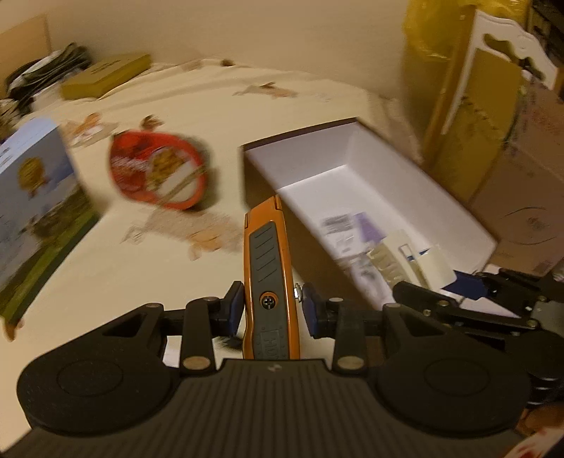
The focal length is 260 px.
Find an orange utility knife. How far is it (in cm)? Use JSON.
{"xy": [271, 333], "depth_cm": 12.7}
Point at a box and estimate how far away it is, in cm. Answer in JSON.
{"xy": [330, 171], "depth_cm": 52.6}
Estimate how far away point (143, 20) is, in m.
0.824
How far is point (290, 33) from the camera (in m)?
0.795
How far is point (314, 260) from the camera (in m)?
0.295
